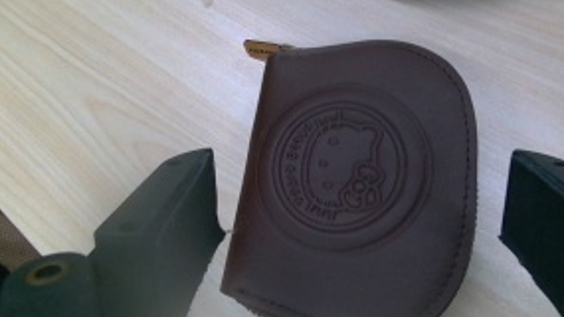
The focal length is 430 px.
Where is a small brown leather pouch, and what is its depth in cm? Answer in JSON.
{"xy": [353, 234], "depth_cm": 14.6}
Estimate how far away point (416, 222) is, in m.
0.142
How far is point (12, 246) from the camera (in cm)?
30.2
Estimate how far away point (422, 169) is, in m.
0.147
